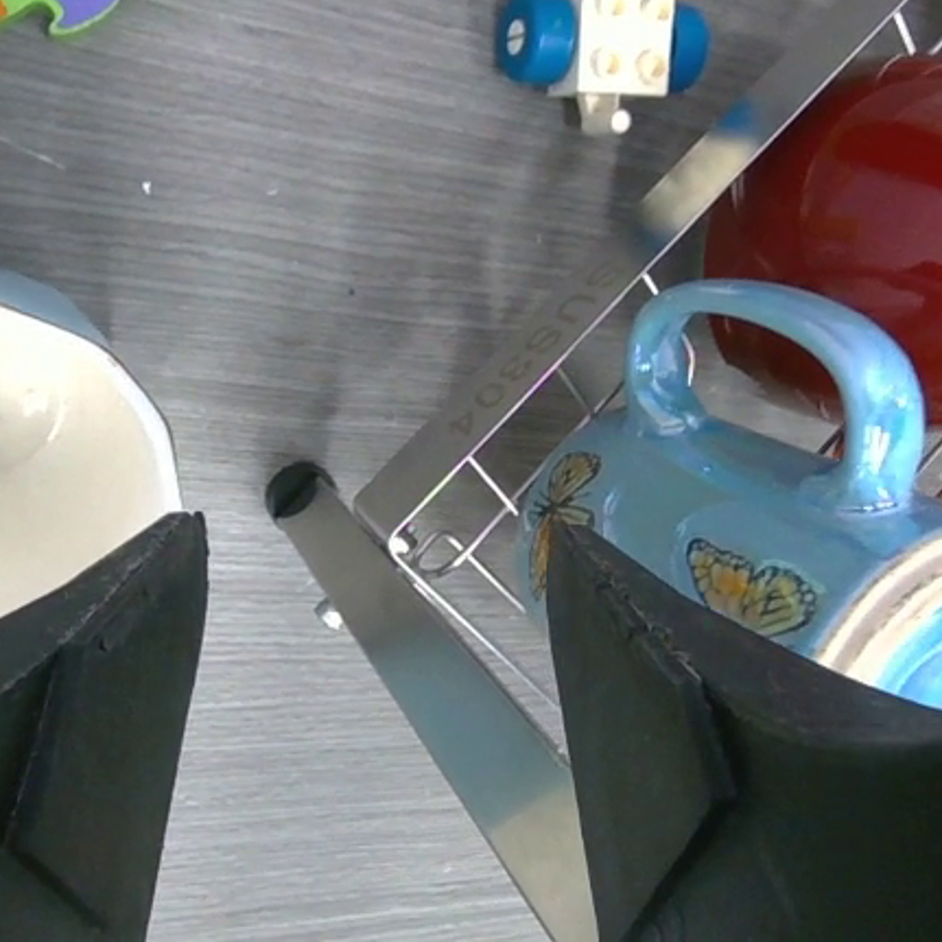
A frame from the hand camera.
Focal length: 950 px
1. Which direction, right or left, takes the gripper farther from the butterfly mug? Answer in JSON.
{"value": "left"}
2. Moving 0.8 inches along the pointing direction, do the gripper's fingertips overshoot the butterfly mug? Answer in JSON.
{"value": true}
